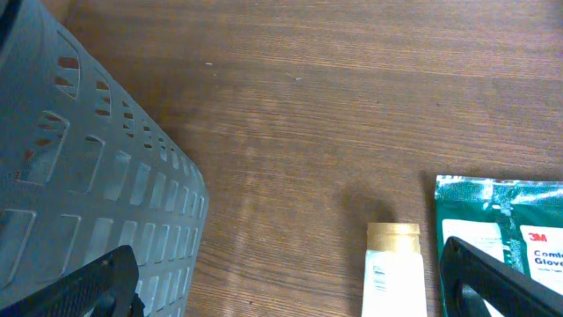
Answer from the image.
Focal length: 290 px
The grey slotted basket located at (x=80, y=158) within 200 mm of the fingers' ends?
yep
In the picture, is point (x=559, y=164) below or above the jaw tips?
above
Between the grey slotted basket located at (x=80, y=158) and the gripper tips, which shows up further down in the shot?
the gripper tips
